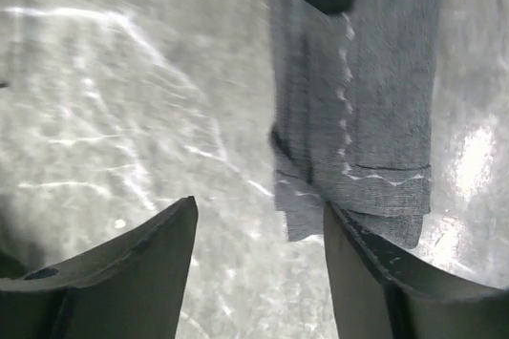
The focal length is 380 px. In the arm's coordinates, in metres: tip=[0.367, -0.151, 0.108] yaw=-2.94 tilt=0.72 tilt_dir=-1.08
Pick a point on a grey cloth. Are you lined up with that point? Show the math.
Grey cloth: pixel (354, 72)
Going straight down, the gripper lands at: (296, 172)
Error right in the picture ≈ 0.032 m
Error up in the picture ≈ 0.057 m
Picture right, in the arm's axes = (cos(yaw), sin(yaw)) = (cos(-2.94), sin(-2.94)) = (-0.980, -0.200)
Picture up, in the arm's axes = (-sin(yaw), cos(yaw)) = (0.200, -0.980)
Move = error right × picture right + error up × picture up = 0.032 × (-0.980, -0.200) + 0.057 × (0.200, -0.980) = (-0.020, -0.062) m
Goal = tip + move = (0.367, -0.151) + (-0.020, -0.062) = (0.347, -0.213) m
Distance to move = √((-0.020)² + (-0.062)²) = 0.065 m
Lined up (within 0.02 m)? 0.065 ≥ 0.02, so no
